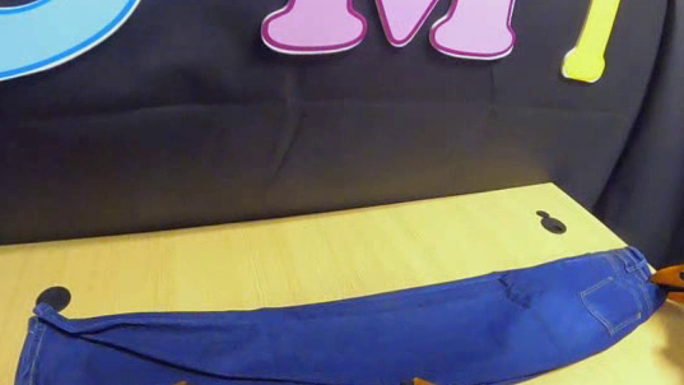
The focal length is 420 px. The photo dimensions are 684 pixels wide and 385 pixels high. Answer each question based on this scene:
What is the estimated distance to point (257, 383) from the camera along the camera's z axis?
0.398 m

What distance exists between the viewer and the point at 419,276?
0.595m

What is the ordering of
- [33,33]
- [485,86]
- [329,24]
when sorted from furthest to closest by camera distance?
[485,86]
[329,24]
[33,33]

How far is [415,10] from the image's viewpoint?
0.414 metres

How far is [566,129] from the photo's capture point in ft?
2.245

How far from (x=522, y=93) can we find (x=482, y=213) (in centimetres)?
28.0

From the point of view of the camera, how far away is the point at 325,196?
61.5 centimetres

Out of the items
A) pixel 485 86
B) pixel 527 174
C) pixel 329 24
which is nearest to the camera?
pixel 329 24

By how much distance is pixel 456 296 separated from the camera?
563 millimetres

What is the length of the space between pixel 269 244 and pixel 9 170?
397mm

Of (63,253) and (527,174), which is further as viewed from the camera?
(527,174)

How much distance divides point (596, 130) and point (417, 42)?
532 mm

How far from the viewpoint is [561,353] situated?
47.4 centimetres

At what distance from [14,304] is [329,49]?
569 millimetres

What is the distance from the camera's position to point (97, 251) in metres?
0.540

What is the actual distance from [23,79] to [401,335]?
0.548m

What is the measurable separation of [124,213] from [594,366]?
28.37 inches

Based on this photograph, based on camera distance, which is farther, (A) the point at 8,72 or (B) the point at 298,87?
(B) the point at 298,87

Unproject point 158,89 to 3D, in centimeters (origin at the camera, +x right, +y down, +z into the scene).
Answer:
(-18.2, -12.0, 36.9)

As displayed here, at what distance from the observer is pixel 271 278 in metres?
0.554

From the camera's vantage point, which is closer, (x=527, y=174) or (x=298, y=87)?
(x=298, y=87)

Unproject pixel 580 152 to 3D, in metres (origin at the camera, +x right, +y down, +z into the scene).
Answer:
(0.508, -0.100, 0.759)

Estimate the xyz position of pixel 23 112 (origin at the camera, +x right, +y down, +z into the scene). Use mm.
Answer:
(-328, -100, 323)
